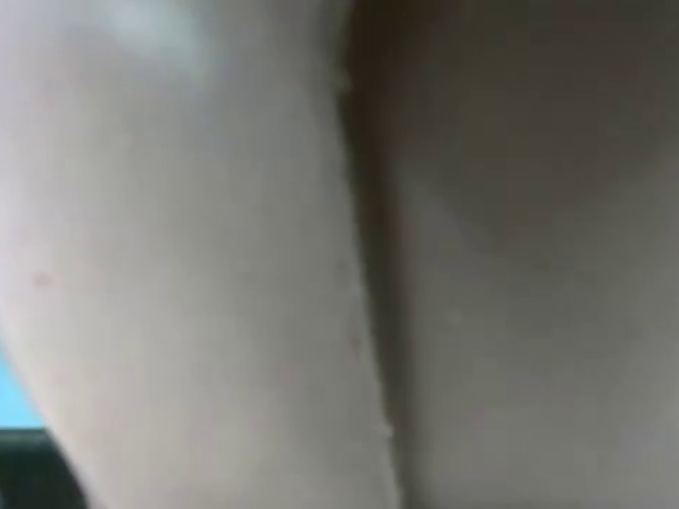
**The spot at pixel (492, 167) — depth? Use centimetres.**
Approximately 5.0cm.

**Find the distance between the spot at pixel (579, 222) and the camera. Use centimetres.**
It's 5.1cm away.

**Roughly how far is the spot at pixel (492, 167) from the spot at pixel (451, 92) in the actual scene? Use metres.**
They're about 0.009m apart.

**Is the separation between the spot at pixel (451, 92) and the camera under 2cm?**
No.

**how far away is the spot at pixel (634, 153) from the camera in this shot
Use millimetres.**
About 48mm from the camera.

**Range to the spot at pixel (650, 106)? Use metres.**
0.047m or so.

